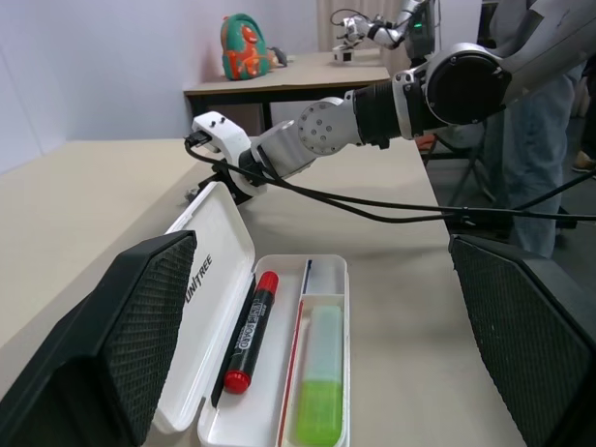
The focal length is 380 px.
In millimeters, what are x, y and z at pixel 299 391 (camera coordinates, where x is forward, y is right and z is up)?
(241, 1, -107)

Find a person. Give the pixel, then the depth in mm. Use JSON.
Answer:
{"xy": [545, 134], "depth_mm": 1031}

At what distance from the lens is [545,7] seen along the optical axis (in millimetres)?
286

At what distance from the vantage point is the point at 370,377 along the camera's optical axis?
25.7 centimetres

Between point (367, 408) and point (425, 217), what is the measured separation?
234mm

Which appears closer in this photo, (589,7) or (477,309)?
(477,309)

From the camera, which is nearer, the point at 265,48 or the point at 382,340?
the point at 382,340

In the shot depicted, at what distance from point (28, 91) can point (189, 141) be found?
552 millimetres

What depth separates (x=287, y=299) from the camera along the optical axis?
327 mm

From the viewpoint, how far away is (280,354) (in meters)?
0.276

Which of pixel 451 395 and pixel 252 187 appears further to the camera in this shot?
pixel 252 187

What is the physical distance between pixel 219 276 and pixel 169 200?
264 millimetres

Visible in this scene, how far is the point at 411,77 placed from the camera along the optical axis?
13.30 inches

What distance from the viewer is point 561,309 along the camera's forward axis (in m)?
0.063

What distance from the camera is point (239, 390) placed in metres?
0.237

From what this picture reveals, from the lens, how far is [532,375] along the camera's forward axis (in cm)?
6.8

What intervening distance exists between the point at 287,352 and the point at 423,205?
22.3cm

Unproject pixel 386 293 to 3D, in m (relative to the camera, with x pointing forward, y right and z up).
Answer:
(0.330, 0.077, -0.061)
